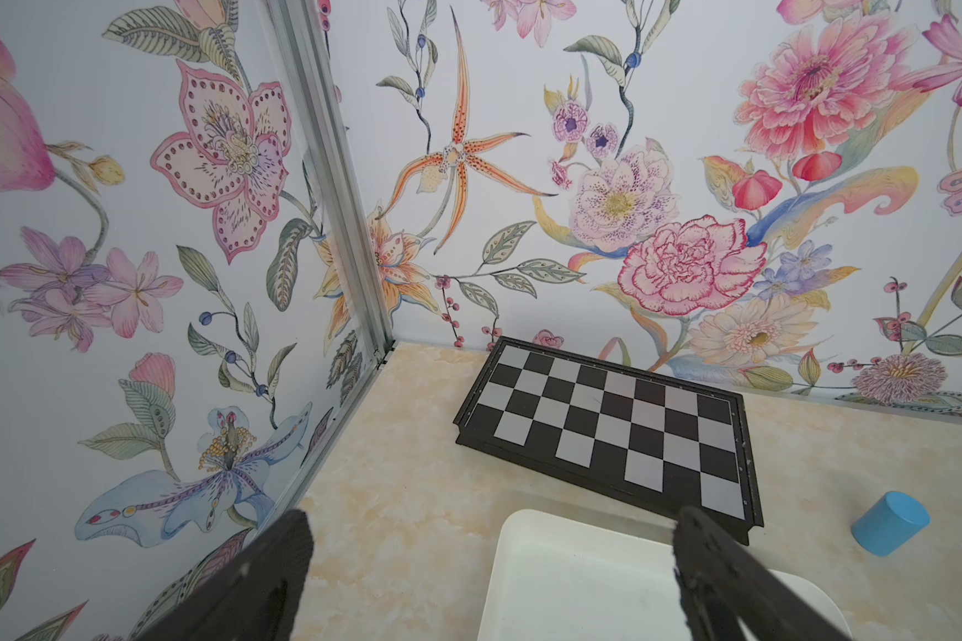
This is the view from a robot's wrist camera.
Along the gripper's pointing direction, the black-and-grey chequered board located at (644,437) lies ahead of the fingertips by 24.8 centimeters.
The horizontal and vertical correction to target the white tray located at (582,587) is 7.9 centimeters to the right and 26.2 centimeters down.
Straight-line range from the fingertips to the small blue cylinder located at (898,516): 43.0 centimeters.
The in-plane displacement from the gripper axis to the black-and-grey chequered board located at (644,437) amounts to 16.5 centimeters to the right and 20.4 centimeters down.
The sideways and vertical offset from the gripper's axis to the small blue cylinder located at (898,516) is 35.0 centimeters to the right and 19.8 centimeters down.
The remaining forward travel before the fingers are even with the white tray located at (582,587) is 13.4 centimeters.
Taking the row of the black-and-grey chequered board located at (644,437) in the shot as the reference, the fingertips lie below it.
